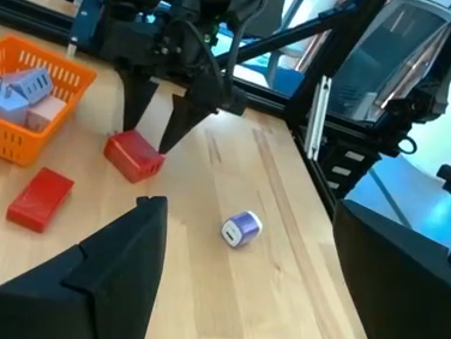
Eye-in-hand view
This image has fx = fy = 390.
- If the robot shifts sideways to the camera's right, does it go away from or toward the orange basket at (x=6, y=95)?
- away from
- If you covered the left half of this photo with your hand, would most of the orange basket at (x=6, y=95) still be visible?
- no
